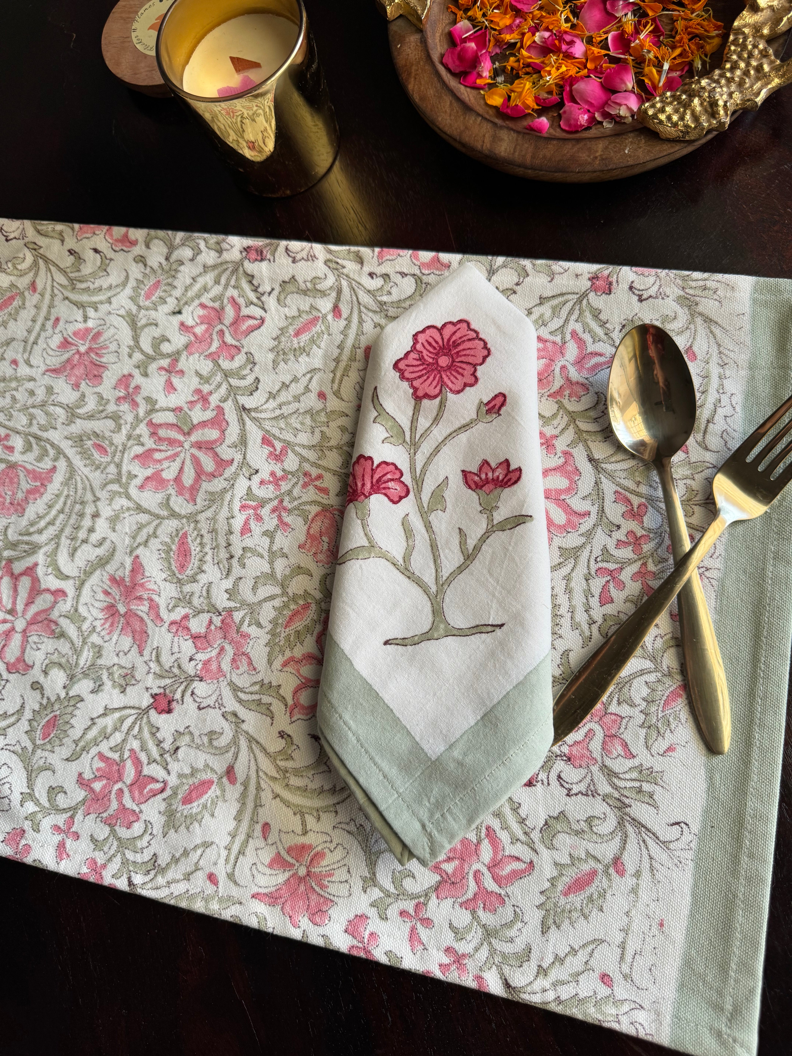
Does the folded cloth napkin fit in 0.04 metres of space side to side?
nope
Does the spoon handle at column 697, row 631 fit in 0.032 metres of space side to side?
yep
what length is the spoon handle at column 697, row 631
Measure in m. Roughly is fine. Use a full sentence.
At its longest, the spoon handle at column 697, row 631 measures roughly 0.12 metres.
